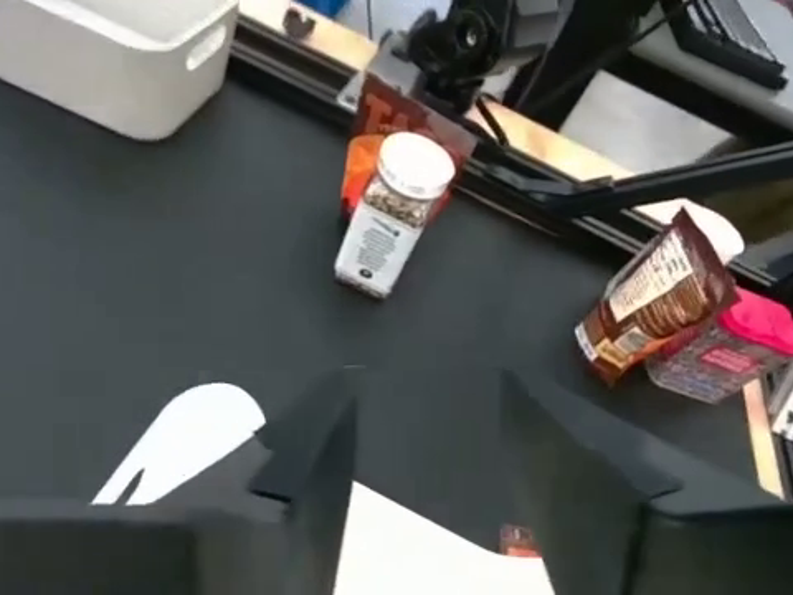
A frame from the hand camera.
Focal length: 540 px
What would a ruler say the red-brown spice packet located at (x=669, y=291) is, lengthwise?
0.114 metres
